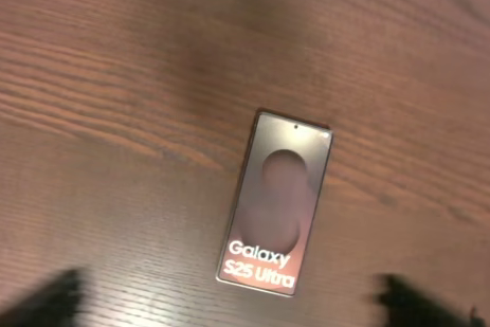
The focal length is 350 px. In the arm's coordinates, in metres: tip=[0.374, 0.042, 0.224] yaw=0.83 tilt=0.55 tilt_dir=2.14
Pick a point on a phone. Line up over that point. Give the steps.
Phone: at (274, 202)
Going straight down, the gripper lands at: (200, 224)
Error right in the picture ~ 0.070 m
Error up in the picture ~ 0.020 m
Picture right, in the arm's axes = (cos(yaw), sin(yaw)) = (cos(0.83), sin(0.83)) = (0.675, 0.738)
Picture up, in the arm's axes = (-sin(yaw), cos(yaw)) = (-0.738, 0.675)
Move = error right * picture right + error up * picture up = 0.070 * (0.675, 0.738) + 0.020 * (-0.738, 0.675) = (0.032, 0.065) m
New position = tip + move = (0.374, 0.042) + (0.032, 0.065) = (0.406, 0.107) m
Length of the move = sqrt(0.032**2 + 0.065**2) = 0.072 m
Lined up to begin with (within 0.02 m)? 0.072 >= 0.02, so no
